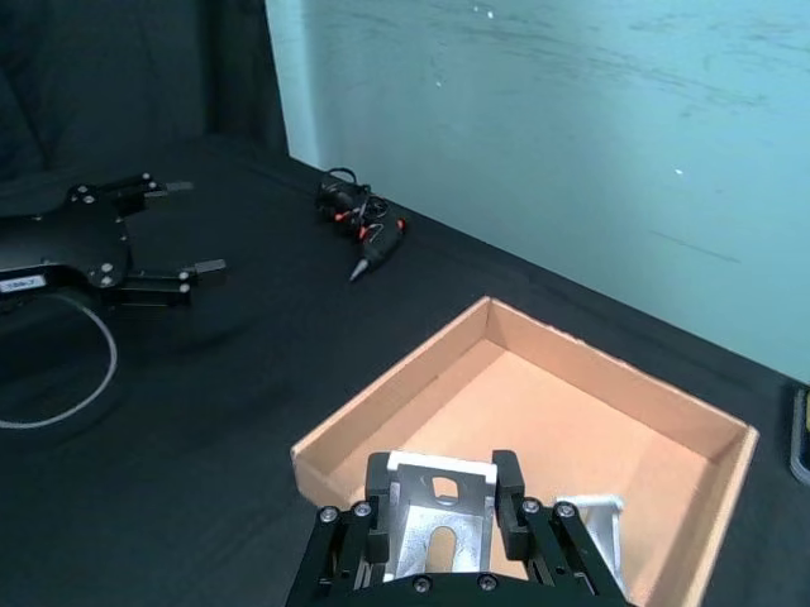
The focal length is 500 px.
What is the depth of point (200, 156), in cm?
70.3
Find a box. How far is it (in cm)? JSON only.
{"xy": [499, 380], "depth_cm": 38.3}
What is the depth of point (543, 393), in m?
0.373
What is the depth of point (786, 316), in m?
0.628
